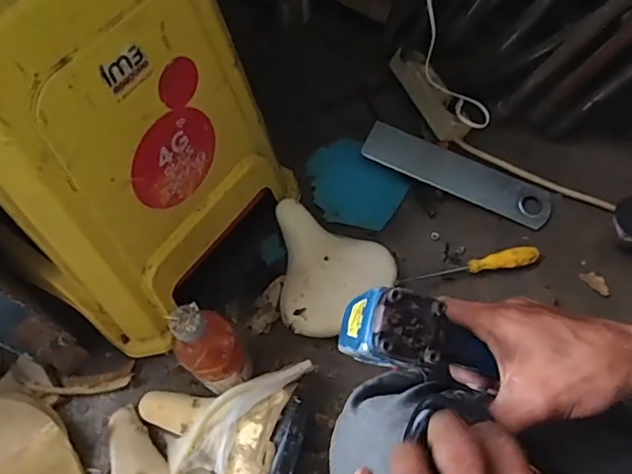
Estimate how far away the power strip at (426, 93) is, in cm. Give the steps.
Endpoints: (398, 48), (459, 138)
True size ≈ 18.5 cm
Apparent size = √((459 - 398)² + (138 - 48)²) = 109 px
Focal length ≈ 520 px
Distance = focal length · true size / apparent size = 520 · 18.5 / 109 = 88.3 cm
